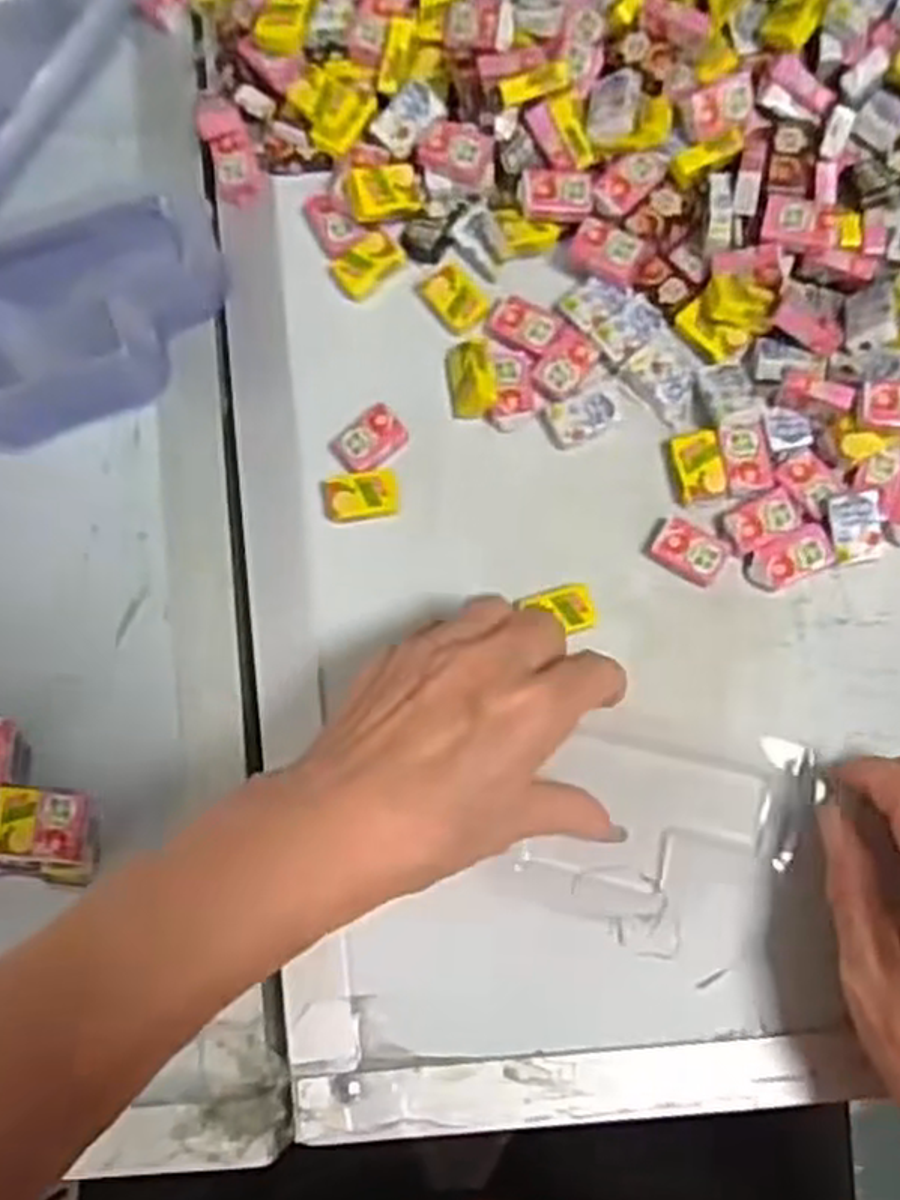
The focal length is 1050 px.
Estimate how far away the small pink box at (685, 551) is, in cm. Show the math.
Endpoints: (653, 530), (723, 569)
Real size ≈ 2.9 cm
Apparent size = √((723 − 653)² + (569 − 530)²) = 80 px
Distance = focal length × real size ÷ apparent size = 1050 × 2.9 ÷ 80 = 38.1 cm
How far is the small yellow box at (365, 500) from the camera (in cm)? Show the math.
Endpoints: (321, 501), (400, 492)
Real size ≈ 3.0 cm
Apparent size = √((400 − 321)² + (501 − 492)²) = 80 px
Distance = focal length × real size ÷ apparent size = 1050 × 3.0 ÷ 80 = 39.4 cm
